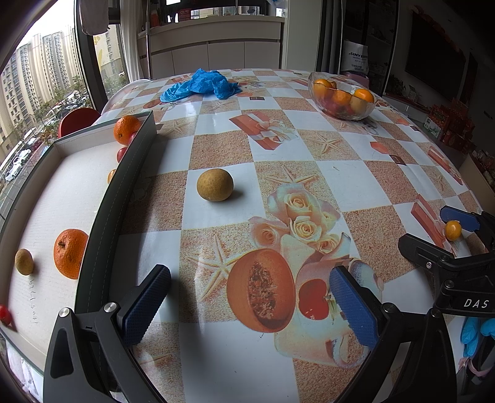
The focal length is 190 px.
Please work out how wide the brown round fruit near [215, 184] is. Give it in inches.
about 1.1 inches
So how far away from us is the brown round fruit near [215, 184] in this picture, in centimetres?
about 13.3 centimetres
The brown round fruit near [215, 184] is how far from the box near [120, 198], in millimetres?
about 83 millimetres
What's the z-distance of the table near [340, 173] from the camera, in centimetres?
about 17.1 centimetres
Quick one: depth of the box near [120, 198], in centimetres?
about 13.1 centimetres
